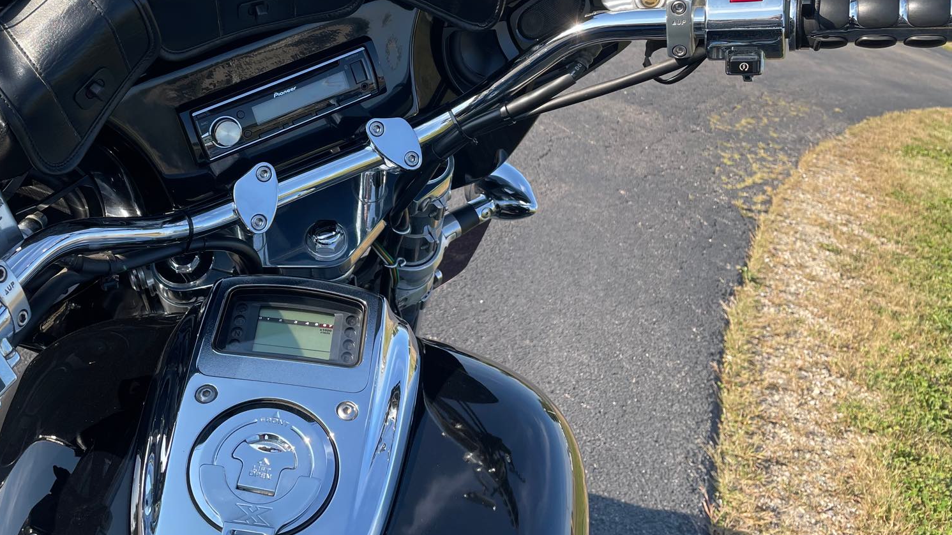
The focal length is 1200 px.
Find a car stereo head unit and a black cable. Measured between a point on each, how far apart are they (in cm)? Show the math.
Car stereo head unit: pixel (283, 103), depth ≈ 108.8 cm
Black cable: pixel (621, 82), depth ≈ 105.3 cm
Difference in the image plane ≈ 29.8 cm
Depth difference = 108.8 - 105.3 = 3.5 cm
Distance = √(difference in the image plane² + depth difference²) = √(29.8² + 3.5²) = 30.0 cm
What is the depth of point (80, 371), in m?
0.929
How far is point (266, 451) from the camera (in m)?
0.826
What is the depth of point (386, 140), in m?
1.035
